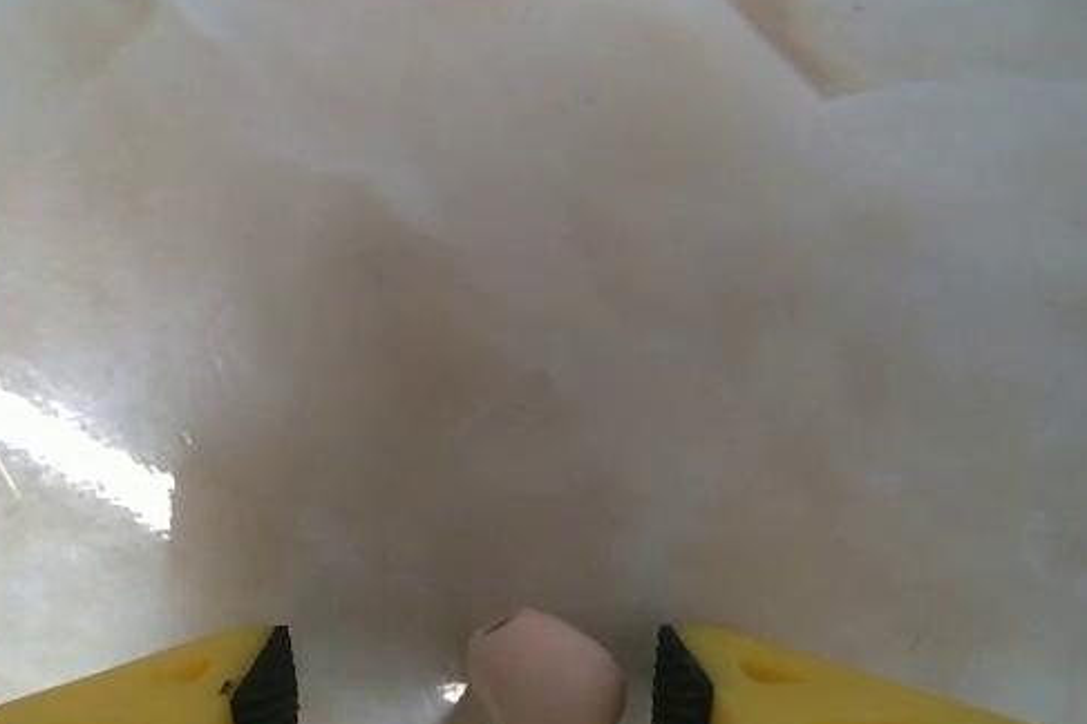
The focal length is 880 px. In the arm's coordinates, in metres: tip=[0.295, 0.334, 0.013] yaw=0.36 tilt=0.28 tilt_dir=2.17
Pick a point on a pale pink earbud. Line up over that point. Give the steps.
Pale pink earbud: pixel (549, 687)
Spot straight below the gripper: (478, 669)
Error right in the picture ≈ 0.008 m
Error up in the picture ≈ 0.000 m
Picture right, in the arm's axes = (cos(yaw), sin(yaw)) = (cos(0.36), sin(0.36)) = (0.936, 0.352)
Picture up, in the arm's axes = (-sin(yaw), cos(yaw)) = (-0.352, 0.936)
Move = error right × picture right + error up × picture up = 0.008 × (0.936, 0.352) + 0.000 × (-0.352, 0.936) = (0.007, 0.003) m
New position = tip + move = (0.295, 0.334) + (0.007, 0.003) = (0.302, 0.337) m
Length of the move = √(0.007² + 0.003²) = 0.008 m
Lined up before the move (within 0.02 m)? 0.008 < 0.02, so yes
